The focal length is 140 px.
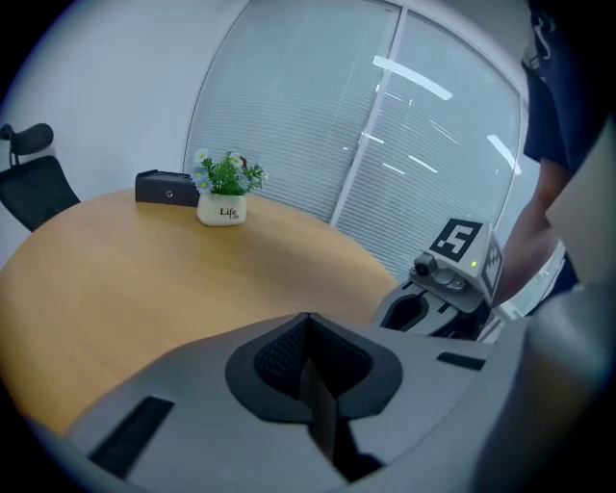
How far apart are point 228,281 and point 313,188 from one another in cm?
67.3

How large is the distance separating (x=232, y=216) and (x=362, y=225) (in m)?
0.658

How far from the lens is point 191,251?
220mm

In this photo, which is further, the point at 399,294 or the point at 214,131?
the point at 214,131

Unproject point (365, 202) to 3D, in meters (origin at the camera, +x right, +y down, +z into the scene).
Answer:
(0.304, -0.222, 0.726)

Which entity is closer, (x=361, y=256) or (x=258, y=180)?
(x=258, y=180)

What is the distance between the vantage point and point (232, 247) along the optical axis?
0.897ft

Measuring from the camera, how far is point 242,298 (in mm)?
185

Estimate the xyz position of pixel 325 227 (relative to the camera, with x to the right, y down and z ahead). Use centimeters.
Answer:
(7.5, -7.0, 60.4)

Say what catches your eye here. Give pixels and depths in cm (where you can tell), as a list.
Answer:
- office chair (35, 183)
- small potted plant (223, 193): 29.9 cm
- black box (166, 187)

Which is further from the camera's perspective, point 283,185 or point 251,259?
point 283,185

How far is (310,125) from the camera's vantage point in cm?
63.1

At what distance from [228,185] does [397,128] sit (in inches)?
32.44

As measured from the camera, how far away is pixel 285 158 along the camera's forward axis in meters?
0.714

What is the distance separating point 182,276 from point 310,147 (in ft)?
2.530

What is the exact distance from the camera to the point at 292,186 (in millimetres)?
763

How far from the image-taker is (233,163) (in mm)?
275

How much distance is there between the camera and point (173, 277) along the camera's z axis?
164 mm
